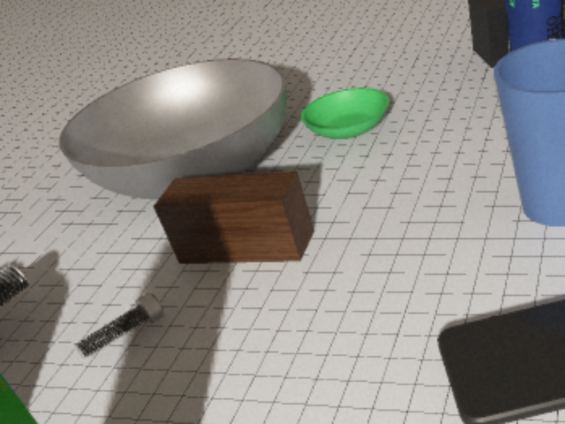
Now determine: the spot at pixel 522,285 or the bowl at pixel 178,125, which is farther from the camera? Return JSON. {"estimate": "bowl at pixel 178,125"}
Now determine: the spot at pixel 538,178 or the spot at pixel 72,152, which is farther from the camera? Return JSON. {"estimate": "spot at pixel 72,152"}
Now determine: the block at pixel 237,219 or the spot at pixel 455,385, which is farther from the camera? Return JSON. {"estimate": "block at pixel 237,219"}
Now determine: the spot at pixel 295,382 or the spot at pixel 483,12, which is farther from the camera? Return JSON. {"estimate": "spot at pixel 483,12"}
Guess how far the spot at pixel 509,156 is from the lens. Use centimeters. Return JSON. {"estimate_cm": 55.1}
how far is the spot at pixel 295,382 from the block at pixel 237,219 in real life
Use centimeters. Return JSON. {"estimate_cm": 13.5}
